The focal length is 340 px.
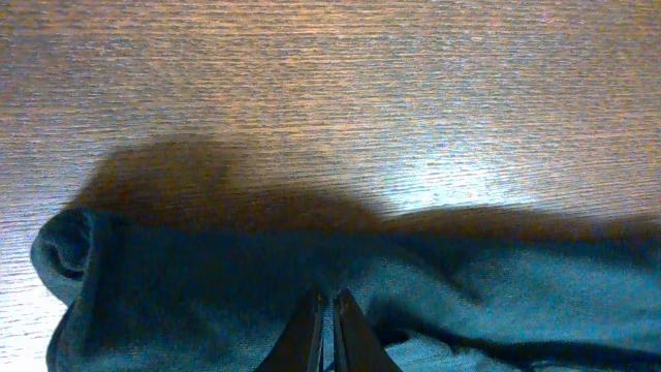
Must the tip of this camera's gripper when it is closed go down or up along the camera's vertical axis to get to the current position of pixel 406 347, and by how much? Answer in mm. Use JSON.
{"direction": "down", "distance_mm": 34}

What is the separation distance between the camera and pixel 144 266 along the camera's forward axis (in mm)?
107

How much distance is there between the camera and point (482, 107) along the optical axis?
0.119m

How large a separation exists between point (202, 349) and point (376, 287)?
6.4 centimetres

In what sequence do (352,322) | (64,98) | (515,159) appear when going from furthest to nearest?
(515,159)
(64,98)
(352,322)

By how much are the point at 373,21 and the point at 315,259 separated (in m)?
0.082

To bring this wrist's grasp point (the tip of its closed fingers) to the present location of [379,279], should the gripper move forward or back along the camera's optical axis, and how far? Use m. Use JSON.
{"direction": "forward", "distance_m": 0.032}

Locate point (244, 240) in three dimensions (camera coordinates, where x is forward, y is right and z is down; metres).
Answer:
(0.120, -0.031, 0.019)

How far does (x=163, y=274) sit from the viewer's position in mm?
109

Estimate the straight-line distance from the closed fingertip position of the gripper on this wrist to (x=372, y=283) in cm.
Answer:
3.6

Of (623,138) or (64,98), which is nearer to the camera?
(64,98)

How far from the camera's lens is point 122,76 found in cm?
9.9

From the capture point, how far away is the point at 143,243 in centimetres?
10.8

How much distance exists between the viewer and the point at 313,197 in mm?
123

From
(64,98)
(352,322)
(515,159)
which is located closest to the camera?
(352,322)

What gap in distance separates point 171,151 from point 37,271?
0.186ft

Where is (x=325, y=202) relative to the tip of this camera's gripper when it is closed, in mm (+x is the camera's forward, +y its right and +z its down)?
(29, -1, -28)

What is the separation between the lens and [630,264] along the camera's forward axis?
14.9cm

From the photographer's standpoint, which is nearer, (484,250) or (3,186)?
(3,186)

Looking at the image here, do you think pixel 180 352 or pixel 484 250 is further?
pixel 484 250

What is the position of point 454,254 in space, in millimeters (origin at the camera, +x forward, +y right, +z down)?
(134, 49, 27)

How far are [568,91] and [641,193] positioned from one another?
0.066 m

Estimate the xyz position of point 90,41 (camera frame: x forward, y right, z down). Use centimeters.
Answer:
(9.4, -6.9, -4.1)

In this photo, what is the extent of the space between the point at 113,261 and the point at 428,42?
12.2cm

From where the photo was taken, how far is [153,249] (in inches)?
4.29

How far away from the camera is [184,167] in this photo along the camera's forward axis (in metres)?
0.112
